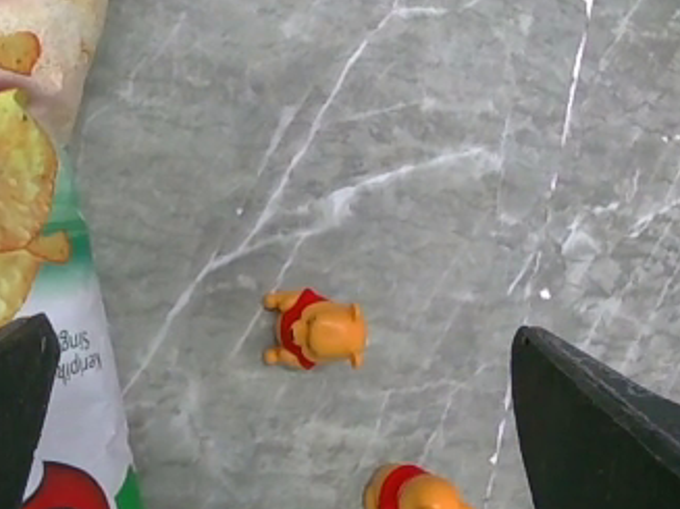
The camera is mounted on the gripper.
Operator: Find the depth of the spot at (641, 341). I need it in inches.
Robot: 17.2 inches.
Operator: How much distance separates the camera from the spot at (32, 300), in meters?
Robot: 0.218 meters.
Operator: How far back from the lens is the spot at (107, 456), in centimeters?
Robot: 23.9 centimeters.
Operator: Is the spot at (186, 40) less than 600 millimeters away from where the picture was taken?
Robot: Yes.
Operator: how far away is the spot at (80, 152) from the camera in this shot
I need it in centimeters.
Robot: 30.6 centimeters.
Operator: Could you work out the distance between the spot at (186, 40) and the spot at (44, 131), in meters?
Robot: 0.114 meters.
